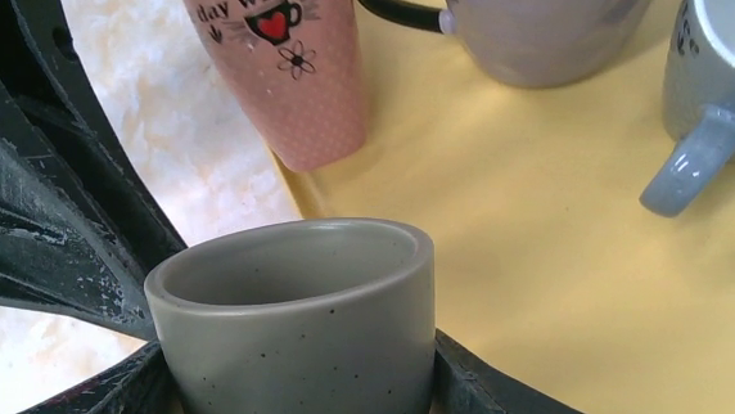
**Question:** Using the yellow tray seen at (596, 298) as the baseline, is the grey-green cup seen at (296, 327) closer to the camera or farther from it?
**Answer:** Closer.

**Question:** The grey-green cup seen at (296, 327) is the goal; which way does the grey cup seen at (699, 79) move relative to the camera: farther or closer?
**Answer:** Closer.

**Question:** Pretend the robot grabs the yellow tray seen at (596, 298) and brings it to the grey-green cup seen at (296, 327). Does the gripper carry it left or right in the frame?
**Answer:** Left.

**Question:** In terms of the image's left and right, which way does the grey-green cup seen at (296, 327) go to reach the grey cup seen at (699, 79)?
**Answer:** Right.

